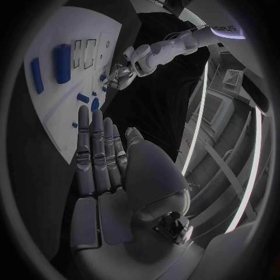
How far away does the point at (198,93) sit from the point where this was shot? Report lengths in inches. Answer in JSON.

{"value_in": 89.0}

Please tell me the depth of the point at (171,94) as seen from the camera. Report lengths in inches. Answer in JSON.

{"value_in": 40.1}

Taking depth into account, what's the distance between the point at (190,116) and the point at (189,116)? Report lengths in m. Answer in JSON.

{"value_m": 0.069}

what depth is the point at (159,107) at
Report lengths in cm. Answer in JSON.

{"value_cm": 104.2}

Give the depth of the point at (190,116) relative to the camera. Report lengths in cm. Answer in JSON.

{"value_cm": 246.4}

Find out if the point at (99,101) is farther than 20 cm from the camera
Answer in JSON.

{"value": true}

